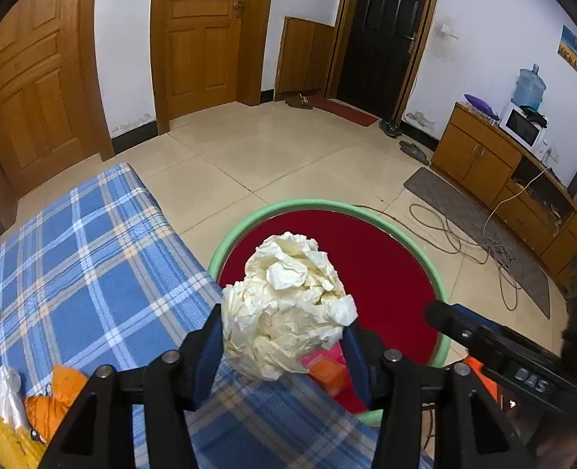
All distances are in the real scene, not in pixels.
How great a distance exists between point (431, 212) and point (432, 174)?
1.708 feet

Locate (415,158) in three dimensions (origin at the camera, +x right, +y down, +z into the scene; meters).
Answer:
(1.014, -0.619, 1.696)

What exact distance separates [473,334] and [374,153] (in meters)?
1.730

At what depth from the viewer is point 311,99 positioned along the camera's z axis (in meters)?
2.313

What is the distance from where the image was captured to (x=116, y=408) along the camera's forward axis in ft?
0.143

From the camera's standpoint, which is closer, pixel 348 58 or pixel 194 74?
pixel 194 74

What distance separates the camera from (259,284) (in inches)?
3.92

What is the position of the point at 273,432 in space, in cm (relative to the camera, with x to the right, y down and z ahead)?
(-0.9, 12.3, 11.4)

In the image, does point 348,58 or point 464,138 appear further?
point 348,58

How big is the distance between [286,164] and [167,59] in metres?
1.257

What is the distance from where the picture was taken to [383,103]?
2.138 meters

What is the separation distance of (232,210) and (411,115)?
1.998 metres

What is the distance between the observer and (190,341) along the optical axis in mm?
79

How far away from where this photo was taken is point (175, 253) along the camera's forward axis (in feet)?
0.645

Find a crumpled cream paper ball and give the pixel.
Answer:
[289, 302]

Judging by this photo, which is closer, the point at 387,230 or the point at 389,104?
the point at 387,230

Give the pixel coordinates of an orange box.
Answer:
[327, 371]

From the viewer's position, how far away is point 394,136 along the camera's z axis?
1.917 metres

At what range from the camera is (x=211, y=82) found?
5.619ft
